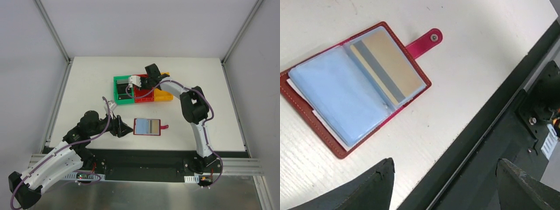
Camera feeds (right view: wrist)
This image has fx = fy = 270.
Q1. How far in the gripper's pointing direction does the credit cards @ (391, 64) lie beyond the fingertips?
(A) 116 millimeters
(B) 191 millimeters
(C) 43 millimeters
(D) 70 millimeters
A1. B

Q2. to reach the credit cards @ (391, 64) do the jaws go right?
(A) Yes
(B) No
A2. B

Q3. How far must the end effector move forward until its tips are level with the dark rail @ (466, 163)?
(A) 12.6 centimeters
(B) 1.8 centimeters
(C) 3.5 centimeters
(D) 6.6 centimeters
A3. A

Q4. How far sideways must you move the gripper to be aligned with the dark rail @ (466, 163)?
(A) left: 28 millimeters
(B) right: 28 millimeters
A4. B

